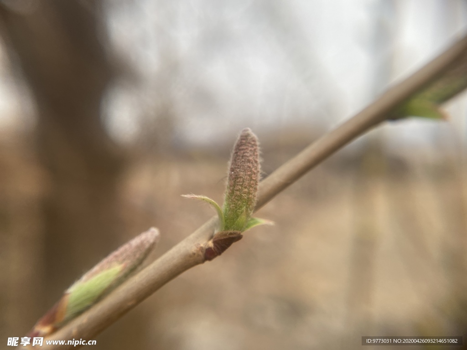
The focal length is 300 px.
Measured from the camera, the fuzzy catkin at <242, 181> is 4 cm away.
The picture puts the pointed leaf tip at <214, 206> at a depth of 4 cm.
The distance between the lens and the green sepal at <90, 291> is 5 cm.
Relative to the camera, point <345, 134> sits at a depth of 5 cm.
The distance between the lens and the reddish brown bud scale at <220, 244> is 4 cm.
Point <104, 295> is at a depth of 5 cm.
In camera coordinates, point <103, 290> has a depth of 5 cm.
